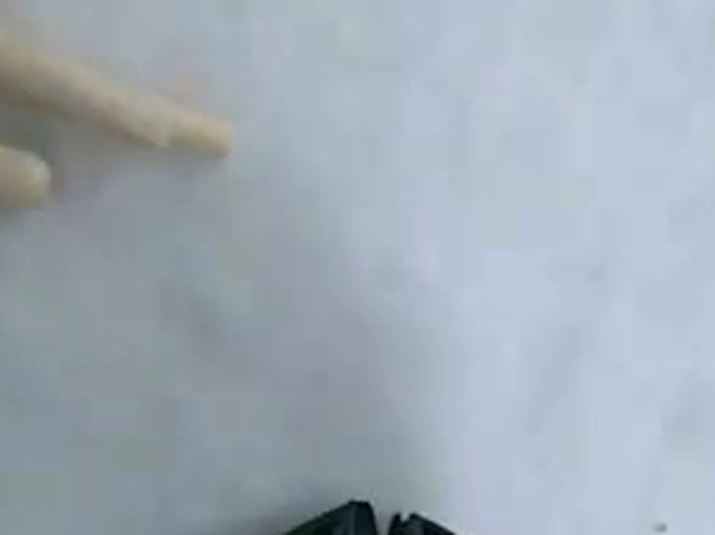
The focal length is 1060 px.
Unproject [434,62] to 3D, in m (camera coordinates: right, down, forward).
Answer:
(0.010, -0.026, 0.137)

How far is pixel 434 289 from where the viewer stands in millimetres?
141

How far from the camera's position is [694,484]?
148 mm

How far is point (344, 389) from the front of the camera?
140mm

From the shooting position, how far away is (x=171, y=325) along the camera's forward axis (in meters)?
0.138

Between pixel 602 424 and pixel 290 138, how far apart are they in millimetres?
58

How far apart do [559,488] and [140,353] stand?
0.060 metres

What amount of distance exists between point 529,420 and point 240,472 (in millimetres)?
40

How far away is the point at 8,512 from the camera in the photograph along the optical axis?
139 mm

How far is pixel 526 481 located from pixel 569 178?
42mm

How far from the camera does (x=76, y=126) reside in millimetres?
134

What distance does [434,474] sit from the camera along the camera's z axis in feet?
0.469

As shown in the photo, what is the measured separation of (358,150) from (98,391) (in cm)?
4.5

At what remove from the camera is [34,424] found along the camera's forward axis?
138 mm

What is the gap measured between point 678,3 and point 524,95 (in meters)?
0.023

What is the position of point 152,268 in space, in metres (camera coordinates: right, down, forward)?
(-0.026, 0.000, 0.137)

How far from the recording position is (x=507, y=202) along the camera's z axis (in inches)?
5.53

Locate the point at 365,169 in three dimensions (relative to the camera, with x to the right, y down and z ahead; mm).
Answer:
(1, -12, 138)
